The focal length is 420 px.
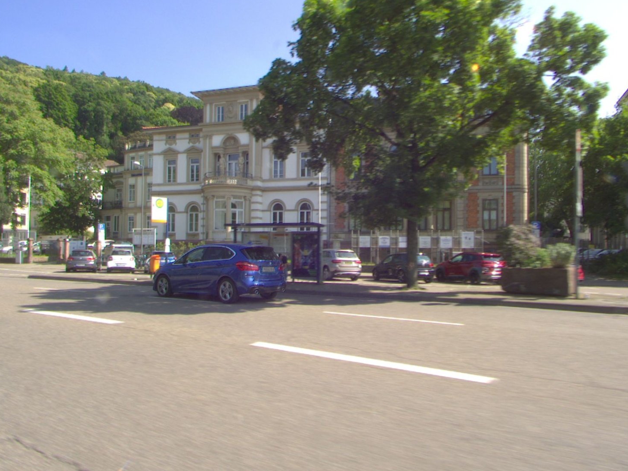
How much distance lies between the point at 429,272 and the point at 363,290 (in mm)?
7901

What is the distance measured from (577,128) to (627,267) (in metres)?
17.1

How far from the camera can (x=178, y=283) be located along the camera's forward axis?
12.1 m

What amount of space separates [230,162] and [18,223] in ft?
132

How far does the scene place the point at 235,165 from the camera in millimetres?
37649

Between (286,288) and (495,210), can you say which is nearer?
(286,288)

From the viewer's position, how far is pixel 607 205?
24.7 m

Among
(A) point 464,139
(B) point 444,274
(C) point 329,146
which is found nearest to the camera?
(A) point 464,139

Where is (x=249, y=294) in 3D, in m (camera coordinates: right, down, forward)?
(-1.64, 1.42, 10.65)

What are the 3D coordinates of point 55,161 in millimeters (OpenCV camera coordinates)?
(-31893, -8735, 52122)

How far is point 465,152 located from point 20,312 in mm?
13232

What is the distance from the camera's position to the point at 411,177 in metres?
14.8

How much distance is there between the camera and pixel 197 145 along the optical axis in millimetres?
38927

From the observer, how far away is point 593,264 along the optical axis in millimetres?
30283

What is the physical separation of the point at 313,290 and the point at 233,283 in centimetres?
376

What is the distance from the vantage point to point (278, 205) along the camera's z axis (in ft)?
133

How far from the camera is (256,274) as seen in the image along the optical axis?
10.6m

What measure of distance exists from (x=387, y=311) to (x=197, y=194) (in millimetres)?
31937

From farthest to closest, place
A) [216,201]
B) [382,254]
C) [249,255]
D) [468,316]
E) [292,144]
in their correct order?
[216,201] → [382,254] → [292,144] → [249,255] → [468,316]

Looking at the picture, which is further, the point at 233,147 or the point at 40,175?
the point at 40,175

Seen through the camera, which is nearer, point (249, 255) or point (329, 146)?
point (249, 255)

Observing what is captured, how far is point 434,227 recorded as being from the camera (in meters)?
32.3

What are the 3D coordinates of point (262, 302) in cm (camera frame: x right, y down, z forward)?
(-136, 171, 1122)
